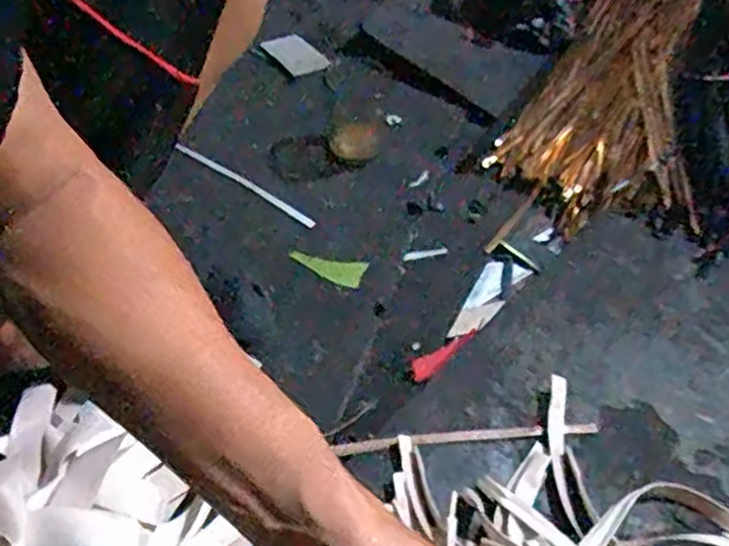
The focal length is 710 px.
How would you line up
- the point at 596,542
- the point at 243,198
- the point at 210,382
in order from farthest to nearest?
the point at 243,198
the point at 596,542
the point at 210,382

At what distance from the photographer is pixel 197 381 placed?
31.8 centimetres

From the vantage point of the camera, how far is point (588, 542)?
0.516m

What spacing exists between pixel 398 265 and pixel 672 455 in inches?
11.33

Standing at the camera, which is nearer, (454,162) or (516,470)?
(516,470)

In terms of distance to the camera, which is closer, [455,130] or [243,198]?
[243,198]

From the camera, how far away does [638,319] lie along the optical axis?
2.146 ft

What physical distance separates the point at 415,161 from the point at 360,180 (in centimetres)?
6.7

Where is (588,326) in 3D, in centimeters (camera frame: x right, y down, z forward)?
(20.2, 4.8, 65.8)

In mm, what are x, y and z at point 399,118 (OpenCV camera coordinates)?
(39, -176, 814)

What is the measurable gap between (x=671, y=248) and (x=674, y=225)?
0.112 ft

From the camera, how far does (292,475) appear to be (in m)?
0.299

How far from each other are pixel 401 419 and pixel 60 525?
0.880ft

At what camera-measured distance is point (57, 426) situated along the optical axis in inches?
22.33

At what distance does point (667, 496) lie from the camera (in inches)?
21.60

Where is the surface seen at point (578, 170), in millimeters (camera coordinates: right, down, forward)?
(225, -108, 764)

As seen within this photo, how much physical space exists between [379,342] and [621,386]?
0.208m

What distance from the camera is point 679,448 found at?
1.908ft

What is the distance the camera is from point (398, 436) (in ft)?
1.868

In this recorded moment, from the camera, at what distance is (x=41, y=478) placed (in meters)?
0.536

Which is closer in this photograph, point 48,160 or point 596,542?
point 48,160

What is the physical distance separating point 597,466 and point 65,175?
44.2 centimetres

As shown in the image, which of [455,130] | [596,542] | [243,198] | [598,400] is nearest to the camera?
[596,542]
